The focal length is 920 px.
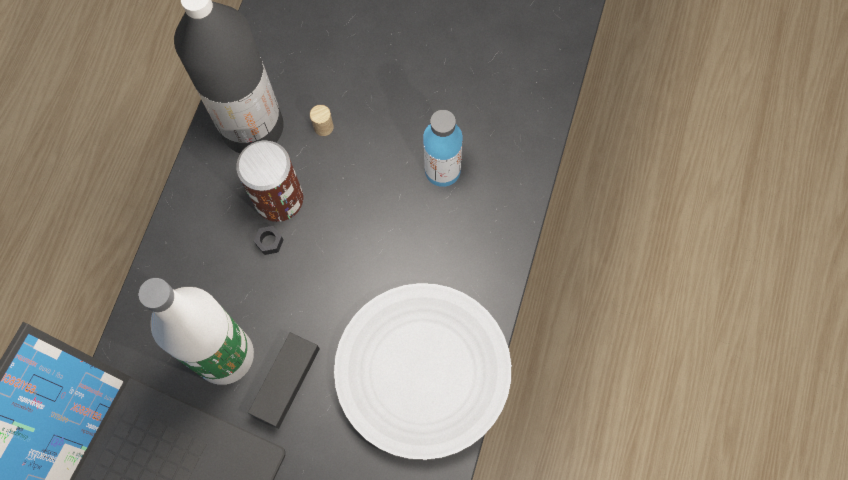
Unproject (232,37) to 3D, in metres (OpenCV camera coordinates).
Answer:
(-0.213, -0.226, 1.025)

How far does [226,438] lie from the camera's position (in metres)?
1.125

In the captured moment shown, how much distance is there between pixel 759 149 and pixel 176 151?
129.7 cm

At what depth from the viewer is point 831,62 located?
2.103 m

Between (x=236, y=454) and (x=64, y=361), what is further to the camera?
(x=236, y=454)

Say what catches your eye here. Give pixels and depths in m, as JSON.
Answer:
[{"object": "plate", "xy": [422, 371], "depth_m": 1.155}, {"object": "bottle", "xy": [197, 331], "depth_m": 0.964}]

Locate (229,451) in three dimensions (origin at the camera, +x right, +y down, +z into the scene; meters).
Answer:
(-0.237, 0.257, 1.120)

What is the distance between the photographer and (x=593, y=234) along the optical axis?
1981 mm

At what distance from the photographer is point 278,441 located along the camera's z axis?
3.722 feet

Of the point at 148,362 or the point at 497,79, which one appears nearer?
the point at 148,362

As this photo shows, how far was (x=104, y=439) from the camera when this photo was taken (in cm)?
112.7

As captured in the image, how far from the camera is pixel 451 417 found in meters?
1.134

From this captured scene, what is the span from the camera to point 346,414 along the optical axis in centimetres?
112.2

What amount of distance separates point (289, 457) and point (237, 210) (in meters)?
0.334

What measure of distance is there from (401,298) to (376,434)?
0.173 meters

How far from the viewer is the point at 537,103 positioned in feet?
4.182

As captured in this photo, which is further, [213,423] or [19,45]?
[19,45]

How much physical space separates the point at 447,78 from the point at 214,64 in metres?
0.373
